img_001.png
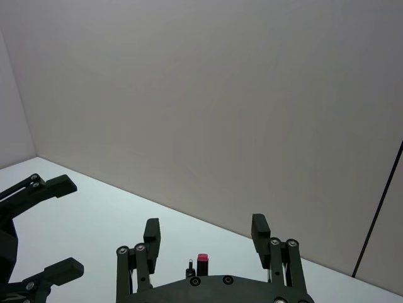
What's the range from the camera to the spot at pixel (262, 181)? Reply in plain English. Depth: 46.0 cm.
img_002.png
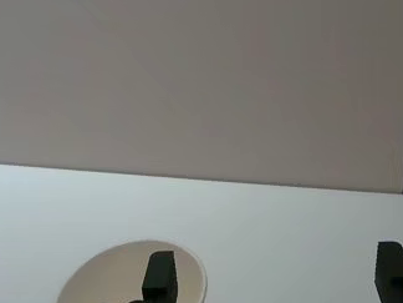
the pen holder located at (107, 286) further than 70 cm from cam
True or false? False
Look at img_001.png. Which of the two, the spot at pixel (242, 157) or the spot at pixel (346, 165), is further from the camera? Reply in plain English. The spot at pixel (242, 157), by depth.
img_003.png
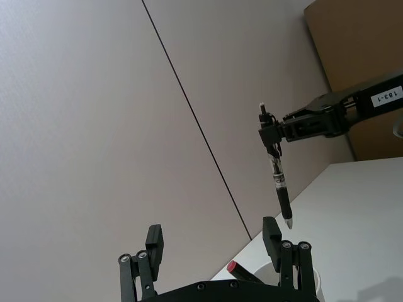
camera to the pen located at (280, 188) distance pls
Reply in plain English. It's roughly 26.1 cm from the lens.
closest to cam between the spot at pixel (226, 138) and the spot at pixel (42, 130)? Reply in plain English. The spot at pixel (42, 130) is closer to the camera.
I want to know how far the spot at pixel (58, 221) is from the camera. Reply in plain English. That's 38.6 cm.
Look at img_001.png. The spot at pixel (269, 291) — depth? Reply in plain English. It's about 9.7 cm away.
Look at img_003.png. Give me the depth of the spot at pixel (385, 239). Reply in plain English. Estimated at 43.7 cm.
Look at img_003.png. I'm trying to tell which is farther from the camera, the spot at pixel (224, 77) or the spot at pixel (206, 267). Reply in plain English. That's the spot at pixel (224, 77).
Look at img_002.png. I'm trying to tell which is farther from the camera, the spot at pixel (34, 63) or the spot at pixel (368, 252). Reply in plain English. It would be the spot at pixel (34, 63).
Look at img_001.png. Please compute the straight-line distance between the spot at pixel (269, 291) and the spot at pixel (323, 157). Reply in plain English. Roughly 34.1 cm in a straight line.
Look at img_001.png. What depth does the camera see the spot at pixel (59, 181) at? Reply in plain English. Around 21.6 cm.
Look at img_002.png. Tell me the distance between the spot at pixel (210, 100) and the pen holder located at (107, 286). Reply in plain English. 24.0 cm or so.
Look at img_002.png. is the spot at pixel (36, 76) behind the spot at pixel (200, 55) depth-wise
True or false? True
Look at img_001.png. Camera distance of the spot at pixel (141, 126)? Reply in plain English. The camera is 56.0 cm from the spot at pixel (141, 126).
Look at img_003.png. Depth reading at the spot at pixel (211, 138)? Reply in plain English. 57.8 cm.
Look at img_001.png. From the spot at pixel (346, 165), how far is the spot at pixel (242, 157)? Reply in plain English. The distance is about 16.7 cm.
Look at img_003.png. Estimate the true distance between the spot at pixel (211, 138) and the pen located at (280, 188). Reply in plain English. Approximately 32.9 cm.
